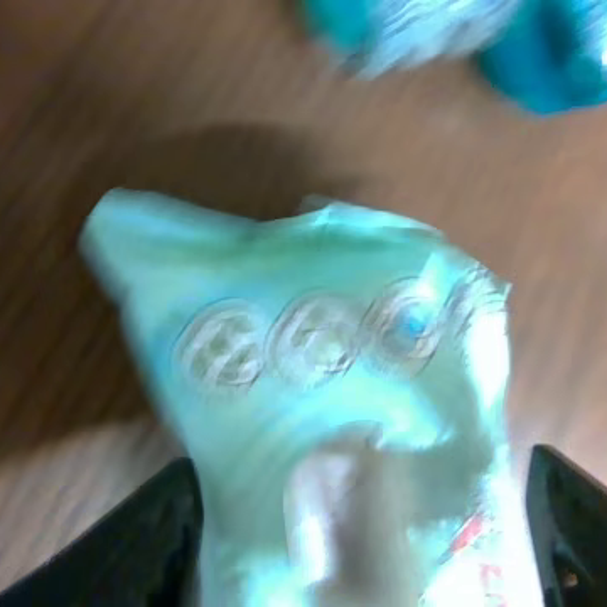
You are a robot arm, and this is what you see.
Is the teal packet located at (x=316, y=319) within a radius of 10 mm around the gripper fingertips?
no

